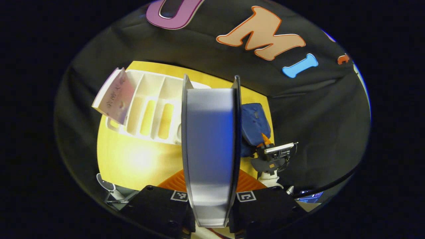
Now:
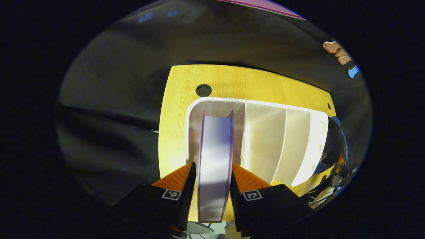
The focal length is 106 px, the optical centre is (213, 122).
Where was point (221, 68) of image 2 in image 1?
[160, 65]
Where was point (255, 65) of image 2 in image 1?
[182, 64]
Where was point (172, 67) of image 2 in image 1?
[133, 61]
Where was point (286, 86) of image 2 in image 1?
[208, 81]
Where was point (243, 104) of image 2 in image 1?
[145, 73]
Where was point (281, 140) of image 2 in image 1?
[162, 94]
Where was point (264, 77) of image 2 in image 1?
[189, 73]
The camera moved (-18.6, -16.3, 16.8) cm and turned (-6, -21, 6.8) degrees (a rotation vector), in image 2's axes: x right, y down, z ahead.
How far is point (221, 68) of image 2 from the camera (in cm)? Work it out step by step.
Match in image 1: (160, 65)
Lens distortion: too large to triangulate
Depth by eye ~ 34.3 cm
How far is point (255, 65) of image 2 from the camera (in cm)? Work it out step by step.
Match in image 1: (182, 64)
Lens distortion: too large to triangulate
Depth by eye ~ 32.0 cm
